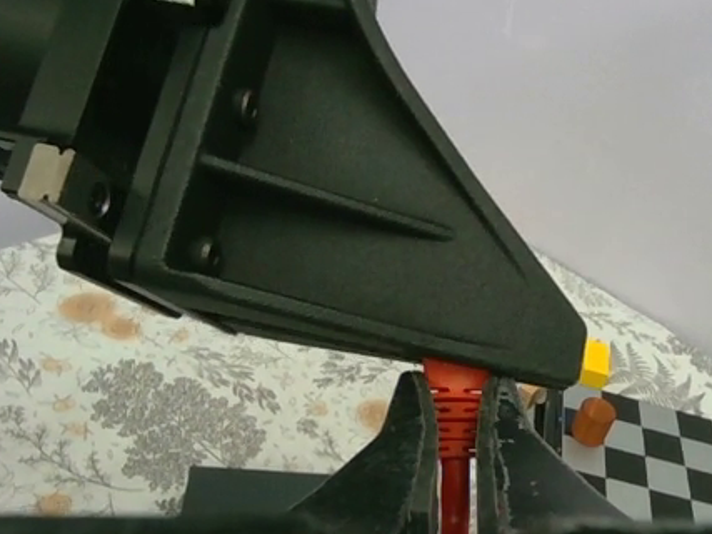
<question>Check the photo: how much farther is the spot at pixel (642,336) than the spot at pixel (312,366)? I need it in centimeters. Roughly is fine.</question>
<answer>12</answer>
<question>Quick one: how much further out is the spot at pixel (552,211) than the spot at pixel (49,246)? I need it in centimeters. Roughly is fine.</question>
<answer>11</answer>
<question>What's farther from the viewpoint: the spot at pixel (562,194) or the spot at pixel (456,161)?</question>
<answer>spot at pixel (562,194)</answer>
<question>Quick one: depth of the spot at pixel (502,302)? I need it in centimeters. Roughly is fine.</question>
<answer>13</answer>
